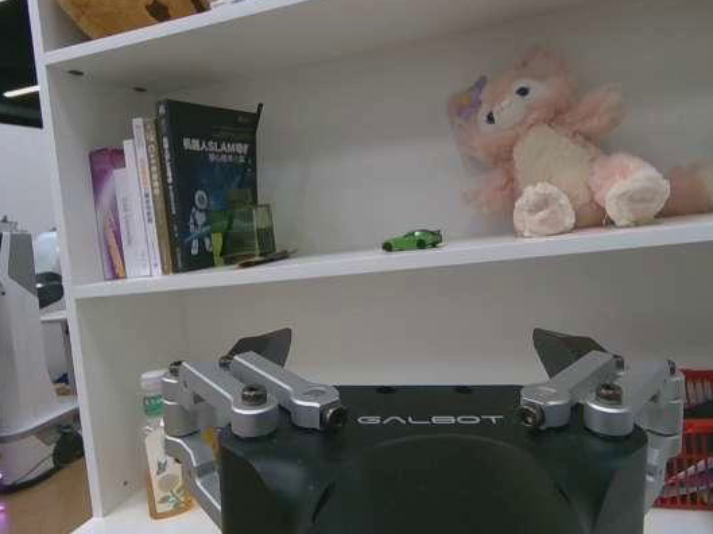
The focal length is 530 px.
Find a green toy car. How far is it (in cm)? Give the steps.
Position in the image: (411, 240)
Endpoints: (382, 243), (443, 237)
Size in pixels = sqrt((443 - 382)^2 + (243 - 237)^2) = 61 px
True size ≈ 8.0 cm
Distance = focal length * true size / size in pixels = 530 * 8.0 / 61 = 69.5 cm
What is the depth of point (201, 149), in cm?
83.4
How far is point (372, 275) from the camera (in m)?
0.90
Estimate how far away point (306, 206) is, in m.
0.93
